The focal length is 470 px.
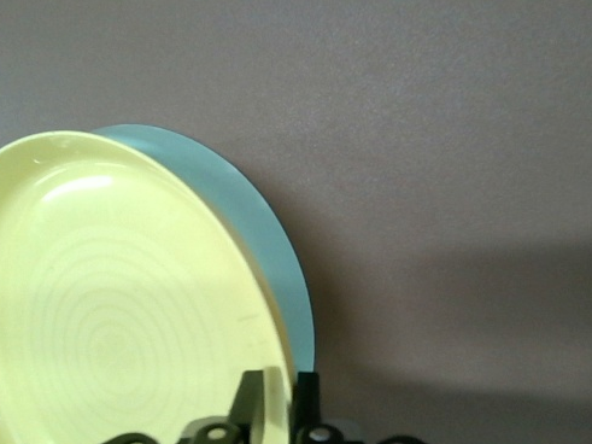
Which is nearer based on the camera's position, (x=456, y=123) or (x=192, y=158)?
(x=456, y=123)

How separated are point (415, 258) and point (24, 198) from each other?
0.164 meters

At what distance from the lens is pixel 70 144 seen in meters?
0.177

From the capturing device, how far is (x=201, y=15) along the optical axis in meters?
0.190

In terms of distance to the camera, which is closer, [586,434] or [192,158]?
[586,434]

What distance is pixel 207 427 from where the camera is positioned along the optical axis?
12.0 cm

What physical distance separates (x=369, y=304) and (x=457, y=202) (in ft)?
0.160

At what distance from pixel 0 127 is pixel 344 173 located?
184 millimetres

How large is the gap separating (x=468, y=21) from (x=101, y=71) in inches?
6.14

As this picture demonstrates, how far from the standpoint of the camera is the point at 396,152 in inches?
6.45

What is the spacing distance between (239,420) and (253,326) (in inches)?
1.73

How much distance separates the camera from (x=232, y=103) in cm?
18.8

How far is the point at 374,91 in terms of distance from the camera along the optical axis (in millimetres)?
165

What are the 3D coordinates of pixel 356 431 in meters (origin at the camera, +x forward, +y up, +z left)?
(0.155, -0.071, -0.020)

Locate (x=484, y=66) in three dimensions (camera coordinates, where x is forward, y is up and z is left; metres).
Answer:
(0.150, 0.051, -0.061)

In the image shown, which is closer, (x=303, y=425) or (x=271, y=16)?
(x=303, y=425)

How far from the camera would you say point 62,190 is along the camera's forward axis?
7.69 inches

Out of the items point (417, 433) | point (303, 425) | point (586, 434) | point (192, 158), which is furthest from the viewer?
point (192, 158)

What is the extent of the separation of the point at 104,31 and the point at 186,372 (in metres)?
0.152

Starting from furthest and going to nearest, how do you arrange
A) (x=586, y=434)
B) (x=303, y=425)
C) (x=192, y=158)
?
1. (x=192, y=158)
2. (x=586, y=434)
3. (x=303, y=425)

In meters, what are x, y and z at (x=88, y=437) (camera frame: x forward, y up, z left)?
(0.207, -0.096, 0.092)

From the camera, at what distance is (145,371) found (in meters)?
0.193

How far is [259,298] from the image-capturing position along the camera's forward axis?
148mm
